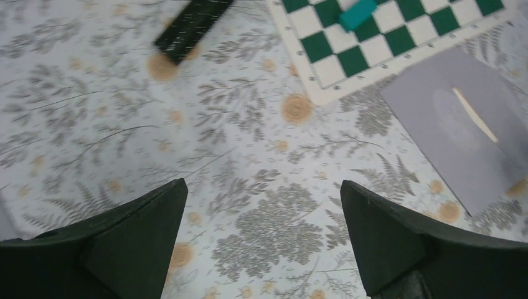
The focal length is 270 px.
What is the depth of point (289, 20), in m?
0.357
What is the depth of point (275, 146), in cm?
35.1
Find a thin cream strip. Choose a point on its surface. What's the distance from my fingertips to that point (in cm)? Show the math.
Where the fingertips would meet: at (261, 186), depth ≈ 14.9 cm
Thin cream strip: at (472, 113), depth ≈ 37.3 cm
Forward = object depth - fingertip depth = 37.3 - 14.9 = 22.4 cm
Right of the fingertips ≈ 29.4 cm
Down from the fingertips ≈ -7.3 cm
Straight-line distance = √(forward² + right² + down²) = √(22.4² + 29.4² + (-7.3)²) = 37.7 cm
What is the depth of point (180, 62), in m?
0.333
